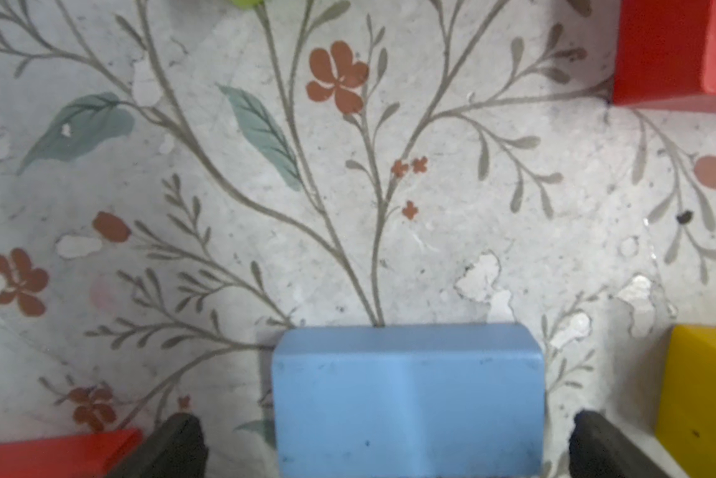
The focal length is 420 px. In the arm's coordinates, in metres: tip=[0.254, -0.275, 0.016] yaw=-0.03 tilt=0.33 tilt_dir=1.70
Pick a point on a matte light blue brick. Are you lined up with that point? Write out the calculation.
Matte light blue brick: pixel (409, 402)
Spot straight below the gripper: (398, 429)
Gap right in the picture ≈ 0.003 m
Gap up in the picture ≈ 0.006 m
Picture right, in the arm's axes = (cos(yaw), sin(yaw)) = (cos(-0.03), sin(-0.03)) = (1.000, -0.030)
Picture up, in the arm's axes = (-sin(yaw), cos(yaw)) = (0.030, 1.000)
Move = gap right * picture right + gap up * picture up = 0.003 * (1.000, -0.030) + 0.006 * (0.030, 1.000) = (0.003, 0.006) m
Target = tip + move = (0.254, -0.275) + (0.003, 0.006) = (0.257, -0.269) m
Distance to move = sqrt(0.003^2 + 0.006^2) = 0.007 m
Lined up (within 0.02 m)? 0.007 < 0.02, so yes
